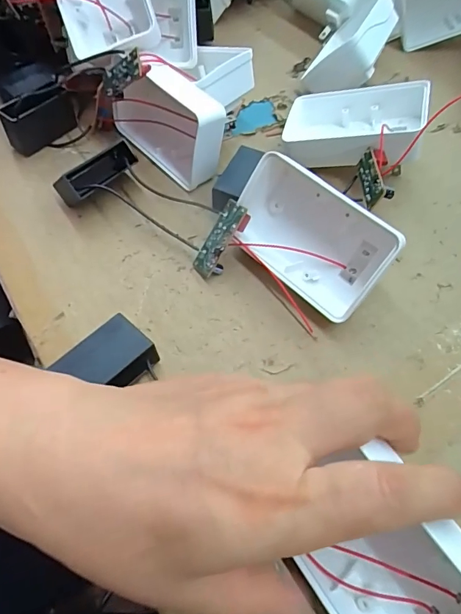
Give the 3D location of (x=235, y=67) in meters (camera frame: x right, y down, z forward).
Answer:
(0.003, -0.161, 0.281)

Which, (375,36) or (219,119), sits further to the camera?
(375,36)

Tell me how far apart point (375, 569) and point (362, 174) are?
0.217m

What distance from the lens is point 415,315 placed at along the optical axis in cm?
24.2

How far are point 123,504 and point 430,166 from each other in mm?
300

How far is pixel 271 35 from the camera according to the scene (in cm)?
39.6

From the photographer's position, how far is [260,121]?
1.091ft

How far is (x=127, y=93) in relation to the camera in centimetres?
26.7

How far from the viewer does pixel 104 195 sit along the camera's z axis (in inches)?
11.07

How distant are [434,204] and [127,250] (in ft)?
0.689

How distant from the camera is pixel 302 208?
0.248 metres

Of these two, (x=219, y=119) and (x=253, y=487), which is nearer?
(x=253, y=487)

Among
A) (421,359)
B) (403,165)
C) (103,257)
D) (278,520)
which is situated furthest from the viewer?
(403,165)

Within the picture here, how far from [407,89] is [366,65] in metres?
0.044

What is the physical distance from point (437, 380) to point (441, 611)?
0.103 m

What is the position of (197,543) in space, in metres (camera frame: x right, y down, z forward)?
(-0.010, 0.068, 0.121)

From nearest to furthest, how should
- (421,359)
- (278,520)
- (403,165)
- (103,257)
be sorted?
(278,520), (421,359), (103,257), (403,165)

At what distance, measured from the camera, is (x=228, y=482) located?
0.411ft

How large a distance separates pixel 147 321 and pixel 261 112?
206mm

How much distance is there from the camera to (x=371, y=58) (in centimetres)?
30.4

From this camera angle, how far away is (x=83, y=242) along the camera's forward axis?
262mm

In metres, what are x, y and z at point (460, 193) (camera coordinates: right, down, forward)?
(0.160, -0.079, 0.291)

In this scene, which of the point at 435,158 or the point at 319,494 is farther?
the point at 435,158
